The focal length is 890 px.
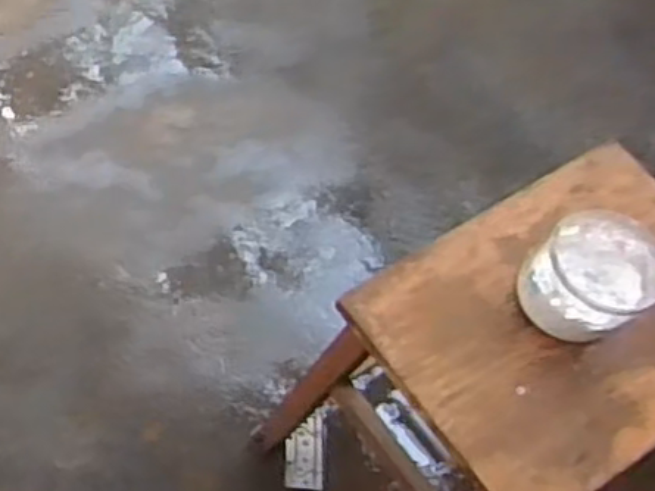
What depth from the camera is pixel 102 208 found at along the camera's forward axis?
1320 millimetres

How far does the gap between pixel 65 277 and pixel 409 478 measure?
62.1 centimetres

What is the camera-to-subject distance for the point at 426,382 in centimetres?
83.1

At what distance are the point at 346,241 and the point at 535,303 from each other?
0.53 metres

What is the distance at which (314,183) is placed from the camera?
4.693ft

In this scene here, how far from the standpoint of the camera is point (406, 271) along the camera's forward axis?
0.89m

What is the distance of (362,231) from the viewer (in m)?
1.40

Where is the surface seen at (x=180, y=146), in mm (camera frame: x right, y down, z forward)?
(-234, -157, 1418)

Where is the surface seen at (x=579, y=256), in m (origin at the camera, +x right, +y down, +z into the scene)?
(0.218, 0.014, 0.911)

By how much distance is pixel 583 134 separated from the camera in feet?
5.29

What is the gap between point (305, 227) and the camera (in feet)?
4.58

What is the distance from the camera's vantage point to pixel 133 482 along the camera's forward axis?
1204 mm

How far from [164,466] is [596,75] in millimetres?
950

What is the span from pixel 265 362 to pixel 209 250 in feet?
0.64

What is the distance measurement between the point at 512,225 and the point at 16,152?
2.632 ft

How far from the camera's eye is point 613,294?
0.90 metres

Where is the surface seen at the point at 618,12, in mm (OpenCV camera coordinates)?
(430, -359, 1609)

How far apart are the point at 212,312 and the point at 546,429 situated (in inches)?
22.82
